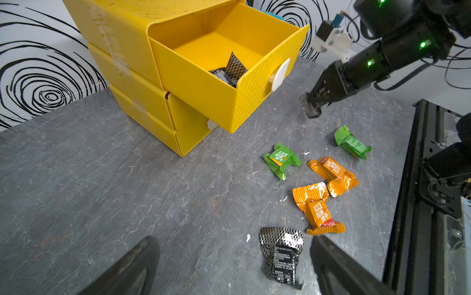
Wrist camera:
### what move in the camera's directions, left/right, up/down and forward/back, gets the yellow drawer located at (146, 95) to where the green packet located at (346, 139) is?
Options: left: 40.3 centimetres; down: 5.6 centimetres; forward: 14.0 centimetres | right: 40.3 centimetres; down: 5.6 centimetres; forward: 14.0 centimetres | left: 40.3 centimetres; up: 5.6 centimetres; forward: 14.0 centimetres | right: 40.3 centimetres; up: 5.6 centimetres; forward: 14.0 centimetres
right: 40.3 centimetres; down: 5.6 centimetres; forward: 14.0 centimetres

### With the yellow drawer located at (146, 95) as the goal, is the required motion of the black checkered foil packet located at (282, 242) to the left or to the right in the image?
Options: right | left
left

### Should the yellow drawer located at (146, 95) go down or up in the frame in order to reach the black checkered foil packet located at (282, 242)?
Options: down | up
down

